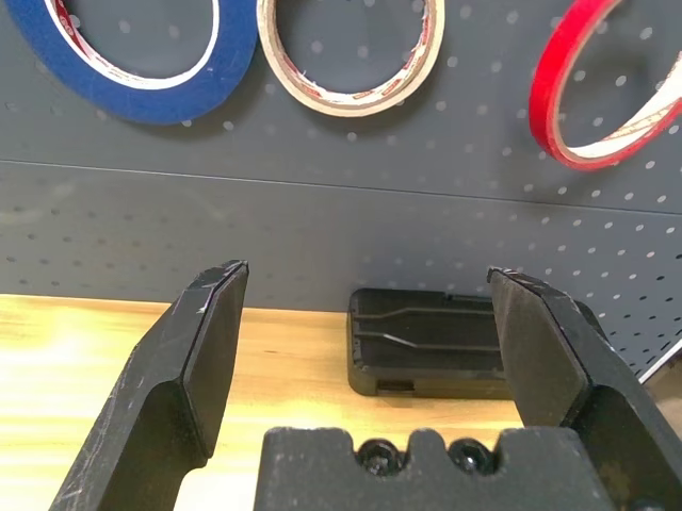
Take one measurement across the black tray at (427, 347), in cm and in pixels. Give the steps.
Physical size: about 8.5 cm
Edges: (426, 396), (429, 290)
Apparent size = sqrt((429 - 426)^2 + (396 - 290)^2) = 106 px
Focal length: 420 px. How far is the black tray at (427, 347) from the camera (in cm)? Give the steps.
Depth = focal length * physical size / apparent size = 420 * 8.5 / 106 = 33.7 cm
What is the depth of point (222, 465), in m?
0.259
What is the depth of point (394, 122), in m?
0.252
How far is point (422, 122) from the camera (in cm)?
25.2
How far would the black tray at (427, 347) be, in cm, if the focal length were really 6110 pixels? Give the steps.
Depth = focal length * physical size / apparent size = 6110 * 8.5 / 106 = 490.0 cm
